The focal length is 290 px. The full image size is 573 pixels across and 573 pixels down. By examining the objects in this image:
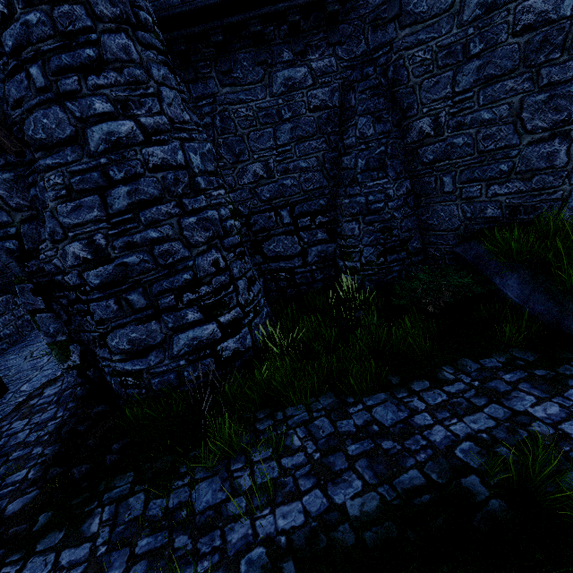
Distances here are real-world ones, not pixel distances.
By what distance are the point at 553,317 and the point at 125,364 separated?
28.1 feet

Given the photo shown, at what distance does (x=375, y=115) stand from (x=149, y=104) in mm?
5585

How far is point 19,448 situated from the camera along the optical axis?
5.51 metres

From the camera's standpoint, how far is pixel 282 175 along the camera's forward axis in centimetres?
877

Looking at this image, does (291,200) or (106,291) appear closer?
(106,291)

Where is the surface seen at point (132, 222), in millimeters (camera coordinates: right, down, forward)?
(-2946, -1228, 5496)

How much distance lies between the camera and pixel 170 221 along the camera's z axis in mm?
5648

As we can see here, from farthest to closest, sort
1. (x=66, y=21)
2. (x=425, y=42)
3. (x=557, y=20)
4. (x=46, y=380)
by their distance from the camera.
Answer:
1. (x=46, y=380)
2. (x=425, y=42)
3. (x=557, y=20)
4. (x=66, y=21)

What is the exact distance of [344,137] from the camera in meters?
8.28

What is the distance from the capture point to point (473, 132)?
22.7ft

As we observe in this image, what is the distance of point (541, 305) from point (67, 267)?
9394mm

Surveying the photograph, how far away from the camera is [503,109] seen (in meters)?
6.42

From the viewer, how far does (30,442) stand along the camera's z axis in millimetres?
5570

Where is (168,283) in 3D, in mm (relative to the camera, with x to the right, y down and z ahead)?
(-2411, -64, 5867)

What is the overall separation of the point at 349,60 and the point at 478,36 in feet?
9.92

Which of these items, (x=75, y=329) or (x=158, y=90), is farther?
(x=75, y=329)

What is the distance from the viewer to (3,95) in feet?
17.1

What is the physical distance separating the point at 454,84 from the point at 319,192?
13.5 ft

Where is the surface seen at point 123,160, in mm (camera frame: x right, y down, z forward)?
(-2990, -2302, 5242)

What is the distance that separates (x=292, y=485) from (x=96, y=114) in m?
6.66

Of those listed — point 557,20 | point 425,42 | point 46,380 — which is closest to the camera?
point 557,20

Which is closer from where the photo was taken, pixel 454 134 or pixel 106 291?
pixel 106 291

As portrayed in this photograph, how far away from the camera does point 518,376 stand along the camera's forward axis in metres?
4.50
